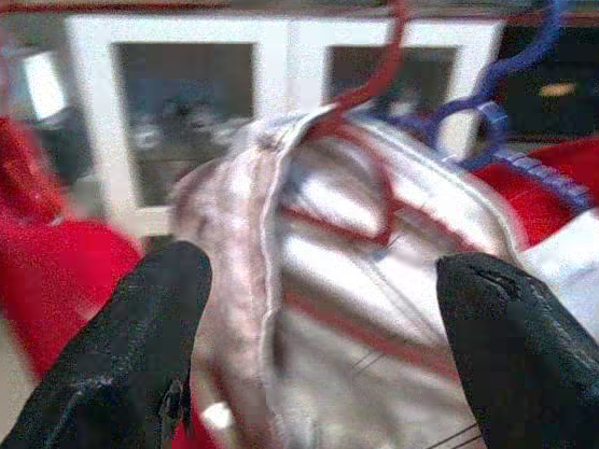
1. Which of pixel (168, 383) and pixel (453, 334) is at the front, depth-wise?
pixel (168, 383)
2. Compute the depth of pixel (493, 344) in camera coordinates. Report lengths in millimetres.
78
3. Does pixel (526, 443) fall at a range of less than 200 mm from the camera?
yep
